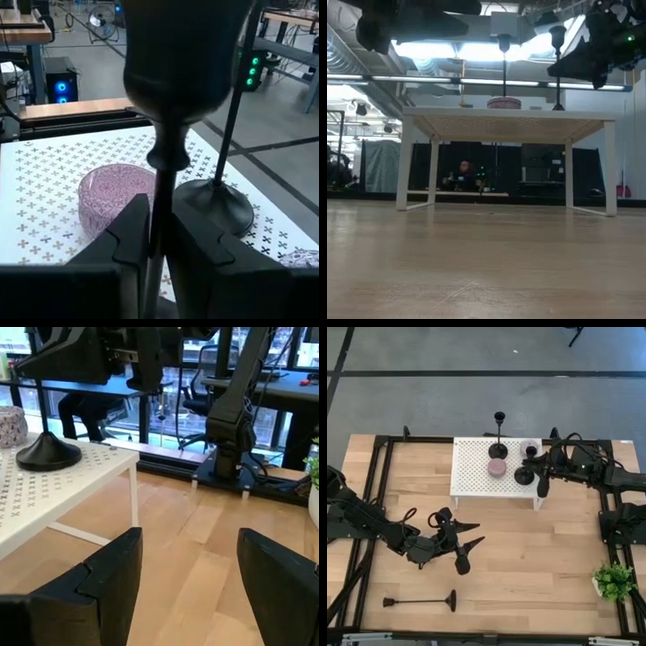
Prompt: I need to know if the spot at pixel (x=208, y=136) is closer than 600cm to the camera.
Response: Yep

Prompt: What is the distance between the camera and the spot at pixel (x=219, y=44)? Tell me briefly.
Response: About 6.7cm.

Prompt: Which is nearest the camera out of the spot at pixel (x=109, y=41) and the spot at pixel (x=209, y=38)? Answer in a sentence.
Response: The spot at pixel (x=209, y=38) sits closer.

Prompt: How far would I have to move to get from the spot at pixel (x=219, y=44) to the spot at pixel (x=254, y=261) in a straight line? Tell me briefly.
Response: Somewhere around 4.9cm.

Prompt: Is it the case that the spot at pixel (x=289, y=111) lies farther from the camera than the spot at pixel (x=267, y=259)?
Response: Yep

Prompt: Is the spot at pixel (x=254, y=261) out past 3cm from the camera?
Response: Yep

